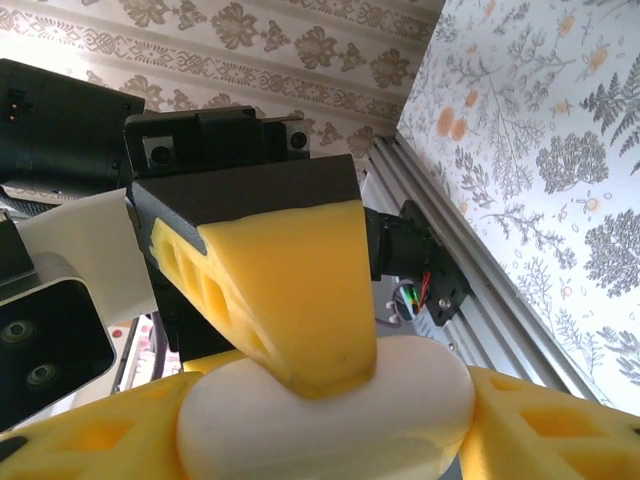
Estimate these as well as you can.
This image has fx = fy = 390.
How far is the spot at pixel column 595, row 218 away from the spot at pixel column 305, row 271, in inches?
12.4 in.

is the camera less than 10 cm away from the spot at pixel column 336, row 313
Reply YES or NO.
YES.

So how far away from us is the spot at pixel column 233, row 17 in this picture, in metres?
0.607 m.

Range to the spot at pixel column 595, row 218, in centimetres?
30.1 cm.

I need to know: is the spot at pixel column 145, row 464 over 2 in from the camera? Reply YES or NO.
YES.

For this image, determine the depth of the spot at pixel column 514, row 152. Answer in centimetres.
39.5 cm.

